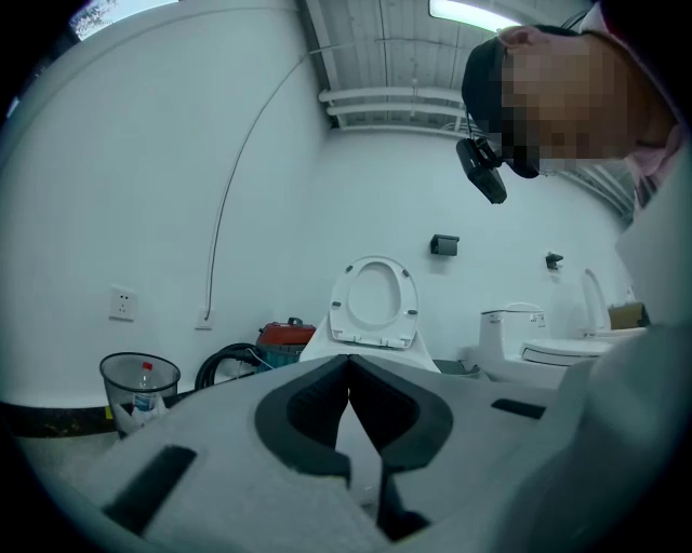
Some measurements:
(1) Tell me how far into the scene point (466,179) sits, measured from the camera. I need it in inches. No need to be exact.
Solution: 46 inches.
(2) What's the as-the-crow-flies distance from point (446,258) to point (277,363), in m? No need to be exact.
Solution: 1.19 metres.
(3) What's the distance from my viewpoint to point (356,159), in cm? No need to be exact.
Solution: 142 centimetres.
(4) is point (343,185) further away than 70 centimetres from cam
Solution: Yes.
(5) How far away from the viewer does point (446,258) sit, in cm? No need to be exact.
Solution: 104 centimetres.
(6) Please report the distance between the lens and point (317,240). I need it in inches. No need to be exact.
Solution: 49 inches.
